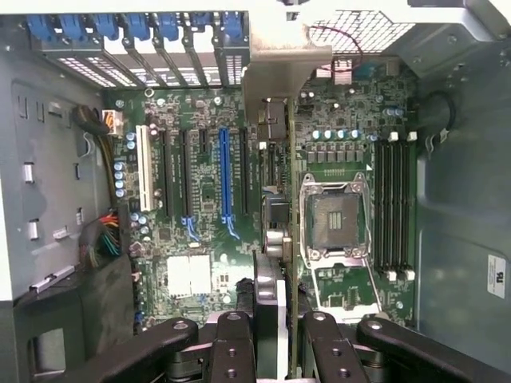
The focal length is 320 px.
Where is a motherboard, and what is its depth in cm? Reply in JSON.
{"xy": [194, 179], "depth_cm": 32.9}
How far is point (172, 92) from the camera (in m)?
0.32
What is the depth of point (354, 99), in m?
0.33
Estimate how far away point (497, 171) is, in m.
0.23
